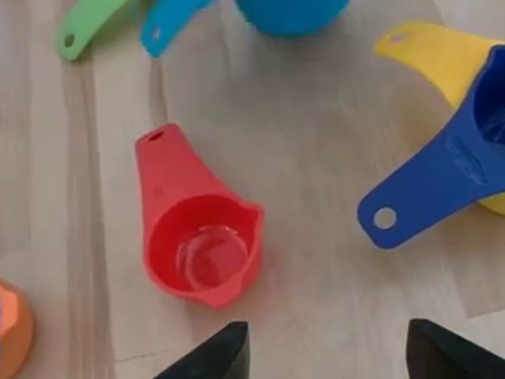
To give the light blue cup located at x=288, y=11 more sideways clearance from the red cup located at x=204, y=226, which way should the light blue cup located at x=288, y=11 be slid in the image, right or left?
right
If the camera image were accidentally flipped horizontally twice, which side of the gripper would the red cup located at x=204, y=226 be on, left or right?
left
